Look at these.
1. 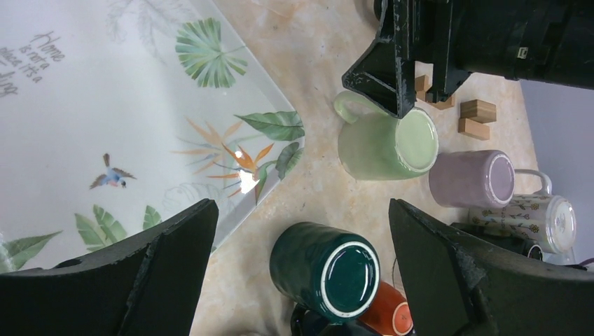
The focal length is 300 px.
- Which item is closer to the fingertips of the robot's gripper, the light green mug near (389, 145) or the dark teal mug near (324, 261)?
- The dark teal mug
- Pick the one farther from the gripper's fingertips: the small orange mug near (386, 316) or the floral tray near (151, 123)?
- The small orange mug
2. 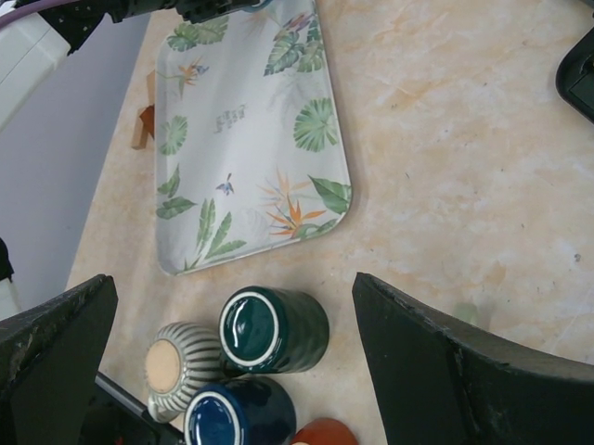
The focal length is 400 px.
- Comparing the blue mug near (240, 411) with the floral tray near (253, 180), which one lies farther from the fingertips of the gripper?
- The floral tray
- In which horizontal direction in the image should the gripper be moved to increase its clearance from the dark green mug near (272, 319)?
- Left
